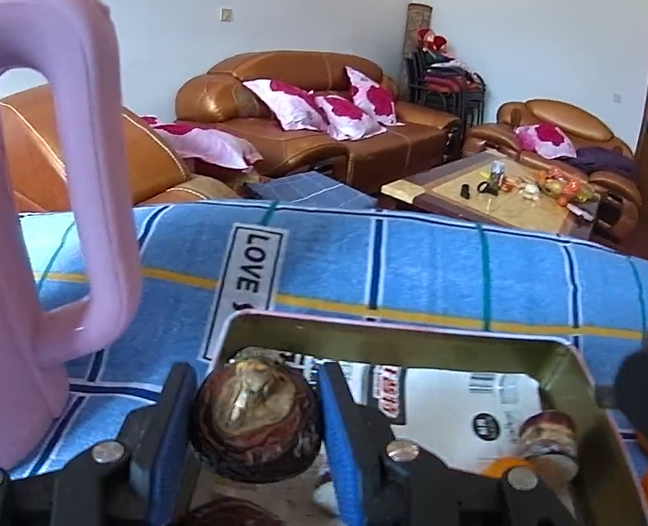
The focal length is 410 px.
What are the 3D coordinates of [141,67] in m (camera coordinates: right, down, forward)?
(-0.966, -1.097, 1.910)

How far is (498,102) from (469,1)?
1.105m

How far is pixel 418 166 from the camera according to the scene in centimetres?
274.2

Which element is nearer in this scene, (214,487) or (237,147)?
(214,487)

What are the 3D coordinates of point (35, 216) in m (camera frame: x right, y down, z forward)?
(-0.252, -0.043, 0.294)

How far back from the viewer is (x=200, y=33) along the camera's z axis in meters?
2.112

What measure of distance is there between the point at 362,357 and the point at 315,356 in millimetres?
25

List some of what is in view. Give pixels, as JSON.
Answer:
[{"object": "metal tin", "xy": [595, 409]}]

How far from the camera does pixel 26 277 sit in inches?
5.91

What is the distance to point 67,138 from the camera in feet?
0.374

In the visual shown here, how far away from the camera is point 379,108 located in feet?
9.081

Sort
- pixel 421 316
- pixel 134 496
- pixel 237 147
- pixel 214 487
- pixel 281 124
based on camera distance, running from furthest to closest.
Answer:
pixel 281 124, pixel 237 147, pixel 421 316, pixel 214 487, pixel 134 496

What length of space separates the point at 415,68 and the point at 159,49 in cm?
250.8

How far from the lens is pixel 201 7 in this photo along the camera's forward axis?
6.669 ft

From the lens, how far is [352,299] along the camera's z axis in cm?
25.1

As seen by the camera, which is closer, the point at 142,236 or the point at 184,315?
the point at 184,315

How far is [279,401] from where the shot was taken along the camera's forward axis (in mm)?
102

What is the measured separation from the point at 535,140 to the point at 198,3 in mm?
2630
